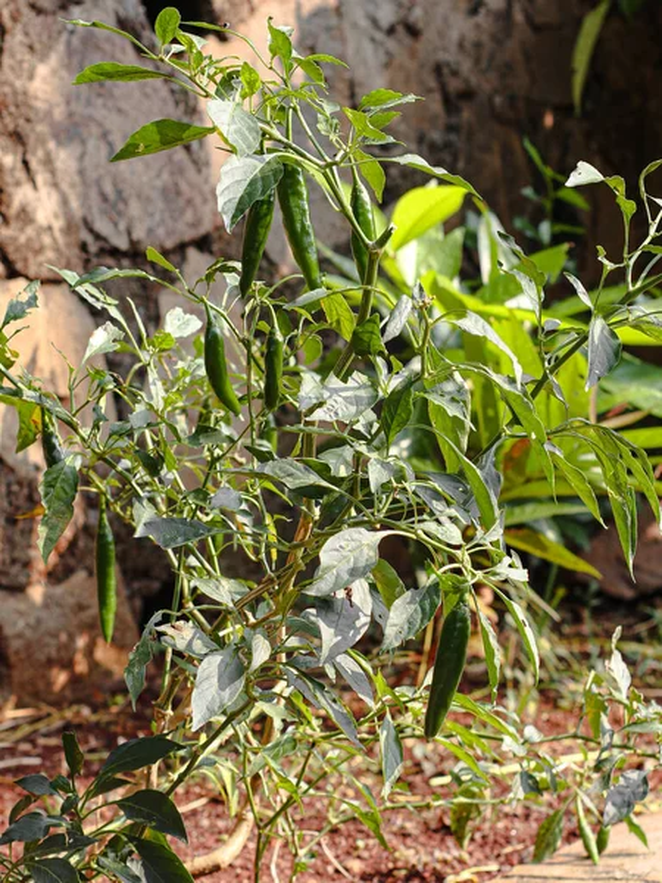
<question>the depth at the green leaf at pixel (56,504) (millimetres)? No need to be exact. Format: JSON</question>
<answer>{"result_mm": 1039}</answer>
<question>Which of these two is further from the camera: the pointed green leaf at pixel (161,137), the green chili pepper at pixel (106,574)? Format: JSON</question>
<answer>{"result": "green chili pepper"}</answer>
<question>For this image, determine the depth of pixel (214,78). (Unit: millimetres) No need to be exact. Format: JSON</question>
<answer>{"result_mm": 1008}</answer>
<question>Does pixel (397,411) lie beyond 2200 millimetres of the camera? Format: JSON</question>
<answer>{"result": false}</answer>
